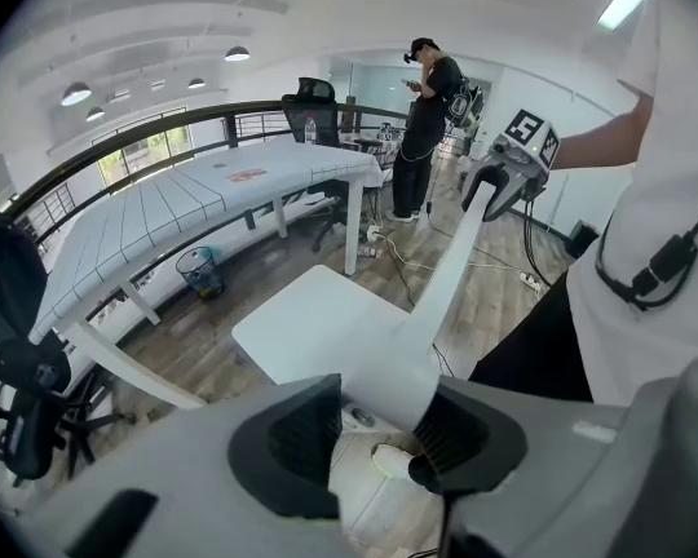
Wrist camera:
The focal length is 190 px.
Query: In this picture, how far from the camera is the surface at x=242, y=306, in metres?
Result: 1.130
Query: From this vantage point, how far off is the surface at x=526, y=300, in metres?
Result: 1.223
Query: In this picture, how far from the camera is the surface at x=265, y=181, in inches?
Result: 19.7
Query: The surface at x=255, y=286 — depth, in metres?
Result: 1.251
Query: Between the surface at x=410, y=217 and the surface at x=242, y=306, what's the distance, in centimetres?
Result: 170.7
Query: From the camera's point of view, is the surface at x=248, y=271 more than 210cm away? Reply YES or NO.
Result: NO.
